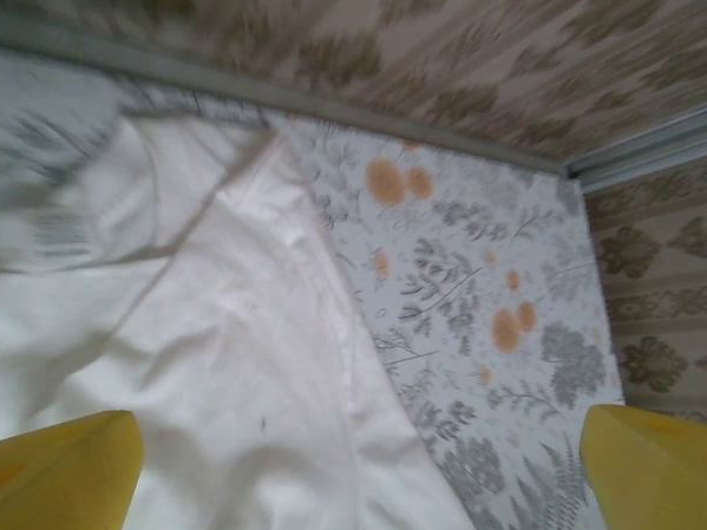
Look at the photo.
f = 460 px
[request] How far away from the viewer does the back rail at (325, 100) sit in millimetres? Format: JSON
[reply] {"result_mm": 355}
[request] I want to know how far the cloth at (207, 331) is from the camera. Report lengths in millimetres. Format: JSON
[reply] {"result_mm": 256}
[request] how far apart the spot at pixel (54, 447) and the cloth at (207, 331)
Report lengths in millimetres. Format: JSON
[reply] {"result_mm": 185}
